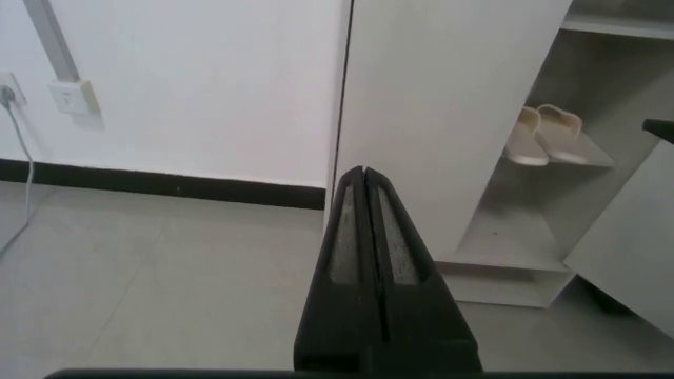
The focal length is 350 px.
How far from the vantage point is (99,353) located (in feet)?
1.857

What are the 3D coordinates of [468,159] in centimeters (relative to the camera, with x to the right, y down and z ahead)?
(18.7, -4.9, 47.6)

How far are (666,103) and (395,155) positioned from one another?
14.83 inches

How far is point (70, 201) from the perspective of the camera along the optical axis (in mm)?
789

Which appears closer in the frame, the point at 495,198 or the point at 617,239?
the point at 617,239

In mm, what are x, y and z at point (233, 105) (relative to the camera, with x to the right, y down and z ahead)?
(-209, -183, 702)

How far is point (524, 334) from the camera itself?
671 millimetres

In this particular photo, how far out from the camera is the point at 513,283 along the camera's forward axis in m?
0.731

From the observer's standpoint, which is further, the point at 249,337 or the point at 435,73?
the point at 249,337

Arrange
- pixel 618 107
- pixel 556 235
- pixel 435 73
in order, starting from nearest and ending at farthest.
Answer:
pixel 435 73 → pixel 618 107 → pixel 556 235

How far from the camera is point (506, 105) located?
0.426 metres

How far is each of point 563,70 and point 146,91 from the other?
0.813 metres

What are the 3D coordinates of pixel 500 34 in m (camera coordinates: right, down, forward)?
(0.185, -0.179, 0.376)

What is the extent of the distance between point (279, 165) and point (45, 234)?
0.519 m

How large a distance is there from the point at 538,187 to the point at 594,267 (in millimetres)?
207

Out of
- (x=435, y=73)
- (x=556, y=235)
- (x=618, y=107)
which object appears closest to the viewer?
(x=435, y=73)

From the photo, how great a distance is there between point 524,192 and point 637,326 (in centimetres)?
35.8

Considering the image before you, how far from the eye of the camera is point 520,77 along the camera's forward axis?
40.4 centimetres

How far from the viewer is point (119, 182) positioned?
80.8 centimetres

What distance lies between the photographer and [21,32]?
63.0cm

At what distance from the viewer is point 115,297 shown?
638mm

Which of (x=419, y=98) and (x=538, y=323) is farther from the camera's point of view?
(x=538, y=323)

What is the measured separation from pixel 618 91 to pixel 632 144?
0.100 m
